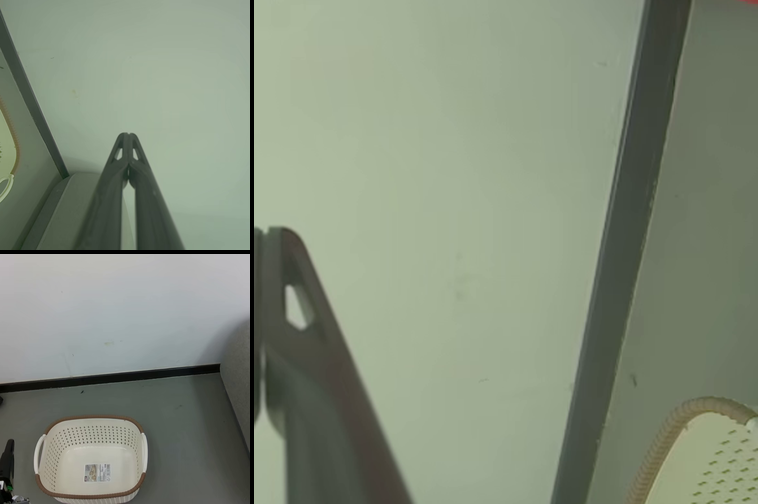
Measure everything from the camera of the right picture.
hey which is further back, point (499, 185) or point (453, 487) point (453, 487)
Is point (588, 370) at less than 61 centimeters from the camera? Write 1 for yes and 0 for no. 0
point (488, 22) vs point (644, 426), which is further away point (644, 426)
Camera distance of point (528, 43)? Give it in centimetres. Just the number. 64.5
Looking at this photo, what's the depth of point (541, 118)? Give it in centimetres. Just the number. 69.1
